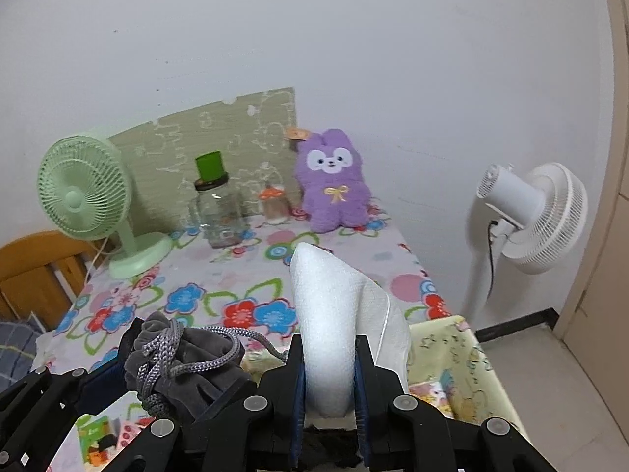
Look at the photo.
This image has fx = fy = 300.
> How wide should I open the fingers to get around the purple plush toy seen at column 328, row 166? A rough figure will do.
12 cm
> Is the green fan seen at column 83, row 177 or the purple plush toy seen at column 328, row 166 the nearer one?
the green fan
